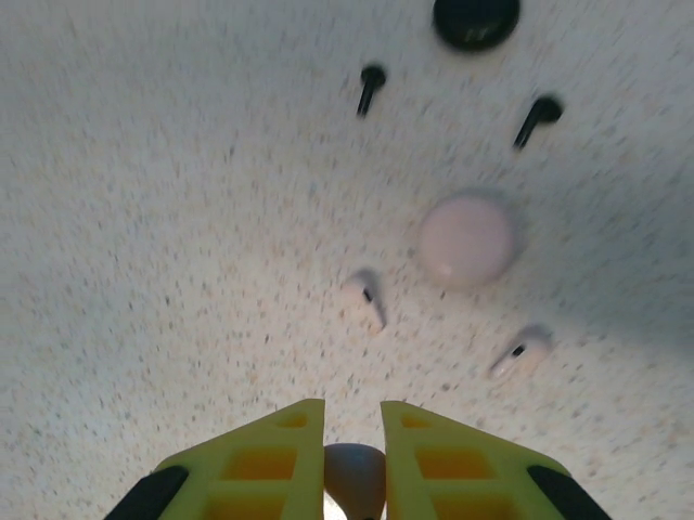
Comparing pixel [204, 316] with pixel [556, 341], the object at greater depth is pixel [204, 316].
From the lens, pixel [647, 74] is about 0.226 metres away.
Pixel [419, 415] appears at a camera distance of 0.082 metres.
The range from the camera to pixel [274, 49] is 0.285 metres.
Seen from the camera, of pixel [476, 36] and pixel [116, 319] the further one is pixel [116, 319].
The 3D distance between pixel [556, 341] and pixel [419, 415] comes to 0.160 metres.
